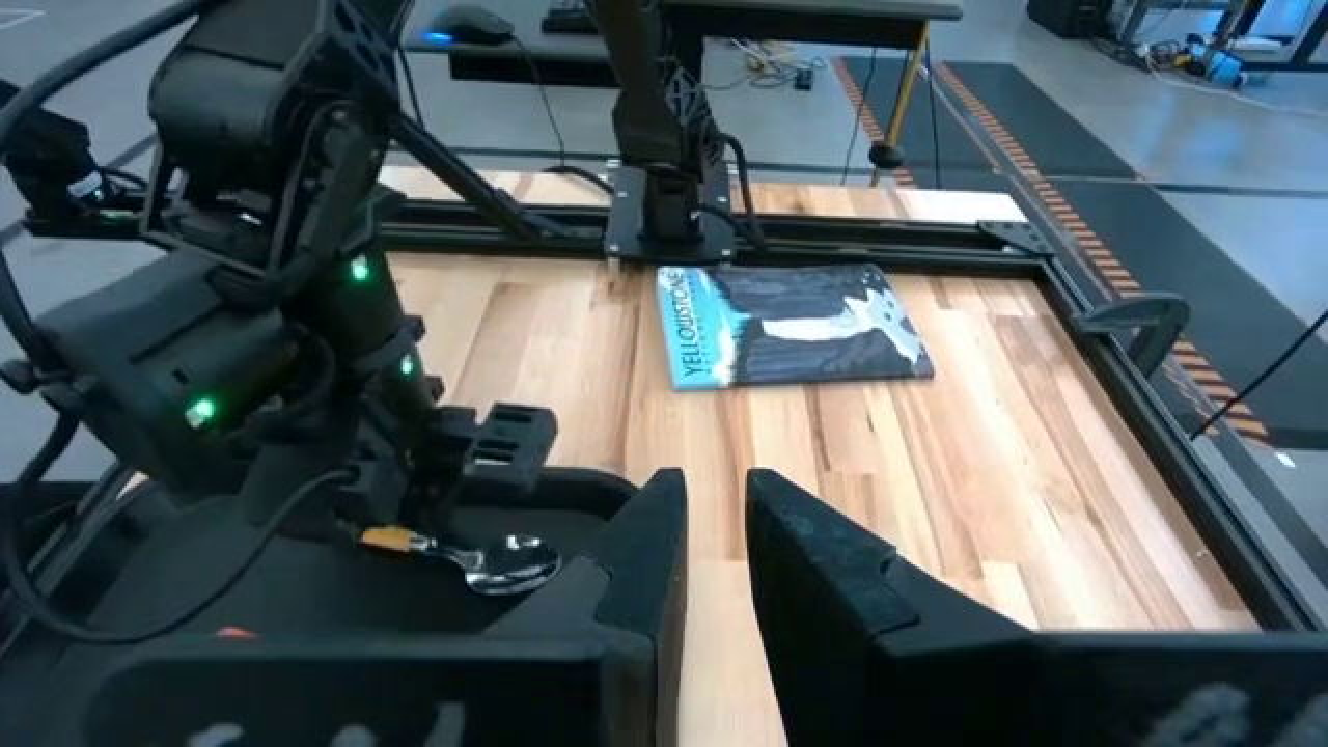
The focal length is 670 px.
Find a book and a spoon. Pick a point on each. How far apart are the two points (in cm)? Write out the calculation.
Book: pixel (768, 324), depth ≈ 59.5 cm
Spoon: pixel (509, 567), depth ≈ 41.0 cm
Offset in the image plane ≈ 24.9 cm
Depth offset = 59.5 - 41.0 = 18.5 cm
Total distance = √(offset in the image plane² + depth offset²) = √(24.9² + 18.5²) = 31.0 cm
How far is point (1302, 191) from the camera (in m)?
2.917
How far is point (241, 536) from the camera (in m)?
0.423
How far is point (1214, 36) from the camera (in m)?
4.264
